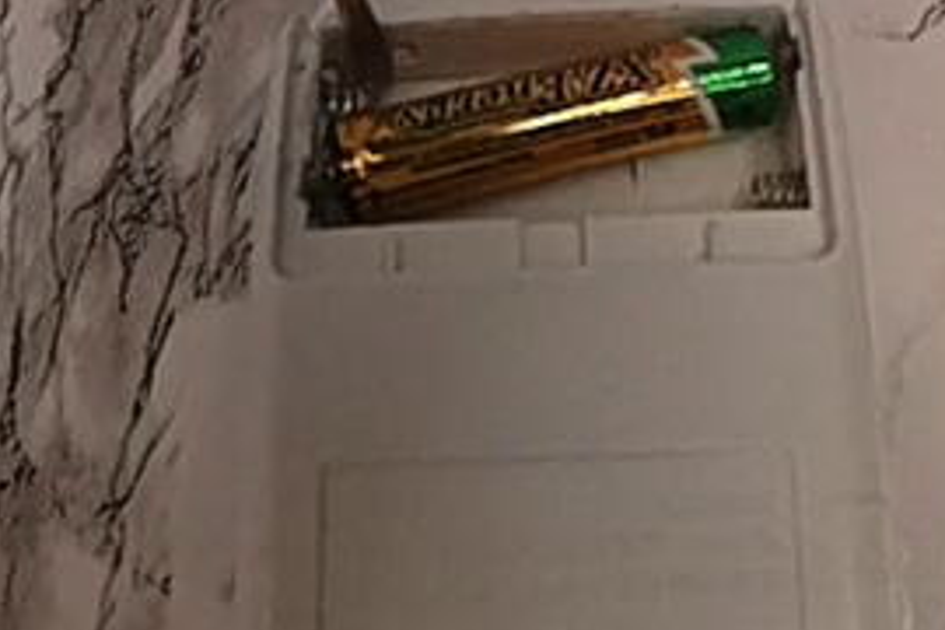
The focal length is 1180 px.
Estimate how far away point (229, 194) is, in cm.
16.4
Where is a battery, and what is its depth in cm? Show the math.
Location: (418, 159)
Opposite edges: (309, 183), (793, 70)
Span in pixels = sqrt((793 - 309)^2 + (183 - 70)^2) = 497 px
Actual span ≈ 4.8 cm
Depth = focal length * actual span / span in pixels = 1180 * 4.8 / 497 = 11.4 cm
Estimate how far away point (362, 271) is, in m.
0.098
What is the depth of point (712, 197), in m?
0.112
